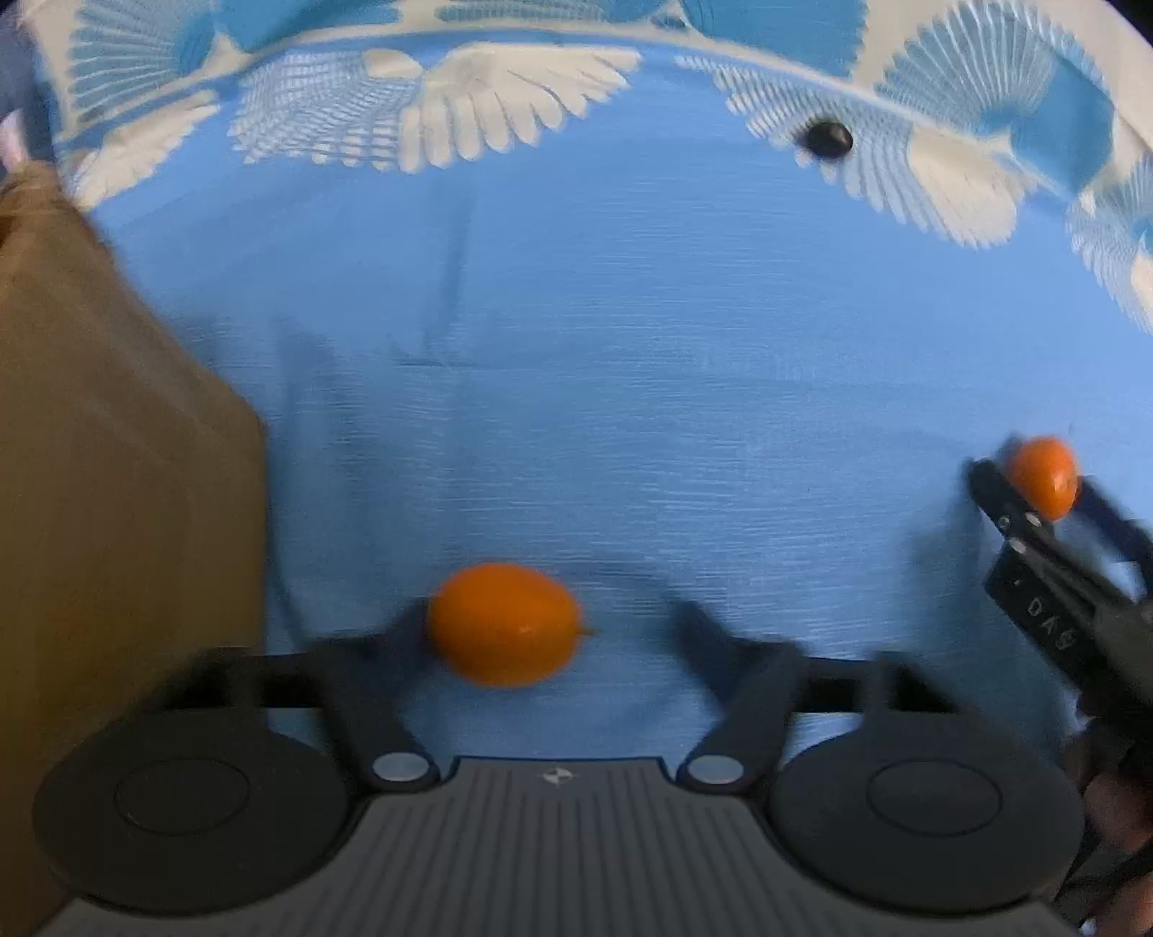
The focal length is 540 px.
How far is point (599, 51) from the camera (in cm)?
24.0
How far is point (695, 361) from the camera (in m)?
0.185
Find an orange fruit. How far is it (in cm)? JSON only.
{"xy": [502, 623], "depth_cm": 13.3}
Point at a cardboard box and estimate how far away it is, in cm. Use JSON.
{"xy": [130, 460], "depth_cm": 9.3}
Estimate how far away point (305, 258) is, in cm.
19.6
